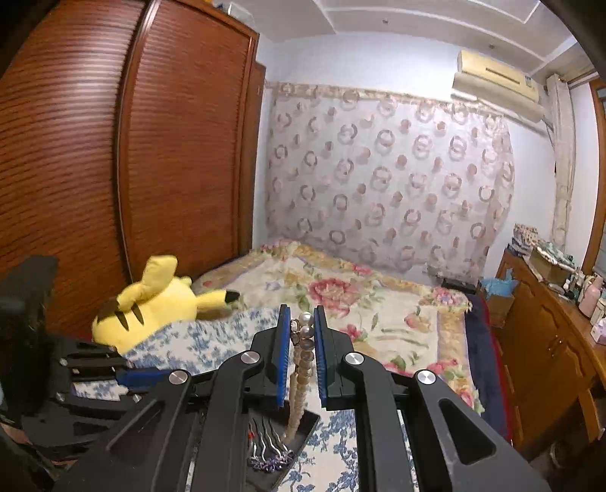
Depth estimate for the spot at x=480, y=322, please. A rough figure will do.
About 92 centimetres.

I'd like the distance from the camera to the wooden wardrobe at x=114, y=170. A rough figure will do.
Approximately 61 centimetres.

Estimate the camera's range to the spot at x=394, y=308. A rough figure will do.
It's 107 centimetres away.

what is distance of the spot at x=423, y=196 to the camera
A rough figure will do.
I'd say 172 centimetres.

is the spot at x=446, y=196 closer than 300 centimetres to the camera
Yes

If you stretched a string from the spot at x=480, y=322 straight to the wooden wardrobe at x=114, y=170, how long would it be? A rough figure will do.
roughly 177 centimetres

